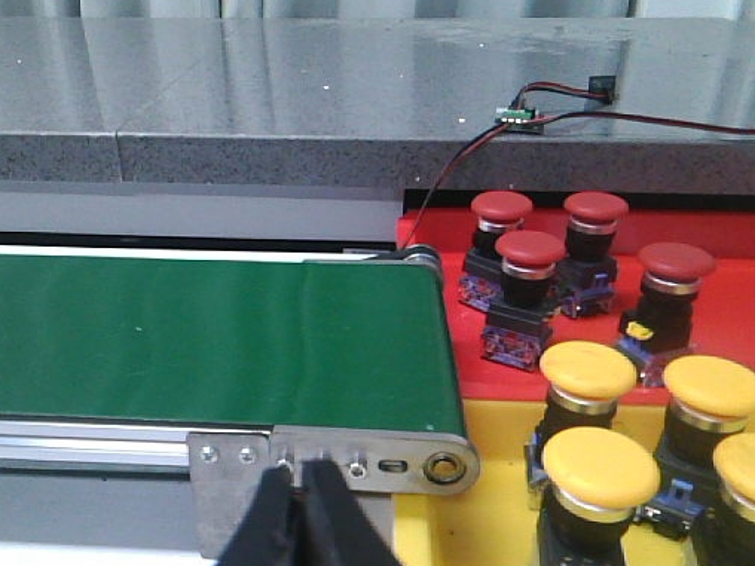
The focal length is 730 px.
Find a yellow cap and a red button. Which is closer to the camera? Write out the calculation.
Yellow cap: pixel (717, 386), depth ≈ 29.7 cm
Red button: pixel (498, 205), depth ≈ 46.4 cm
Depths: 29.7 < 46.4
Closer: yellow cap
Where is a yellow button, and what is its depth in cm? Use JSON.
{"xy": [598, 465], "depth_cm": 25.5}
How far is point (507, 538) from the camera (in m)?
0.325
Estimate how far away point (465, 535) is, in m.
0.327
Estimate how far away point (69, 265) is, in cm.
41.7
